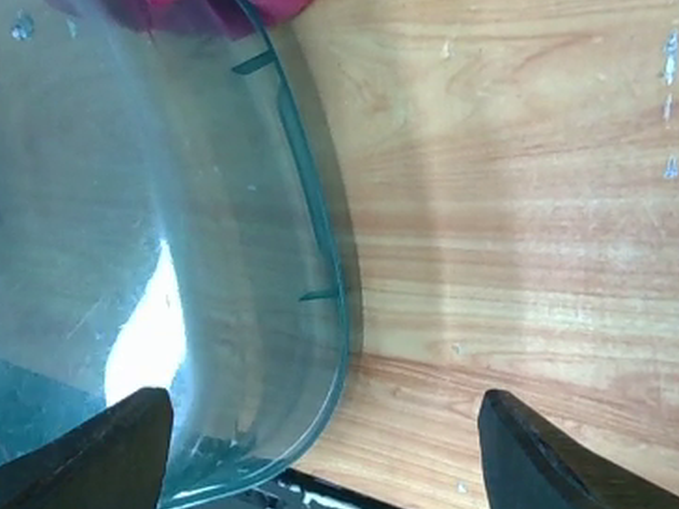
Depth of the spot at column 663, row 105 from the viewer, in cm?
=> 21.6 cm
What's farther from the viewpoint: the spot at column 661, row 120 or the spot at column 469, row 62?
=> The spot at column 469, row 62
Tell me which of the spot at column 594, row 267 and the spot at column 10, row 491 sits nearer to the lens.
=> The spot at column 10, row 491
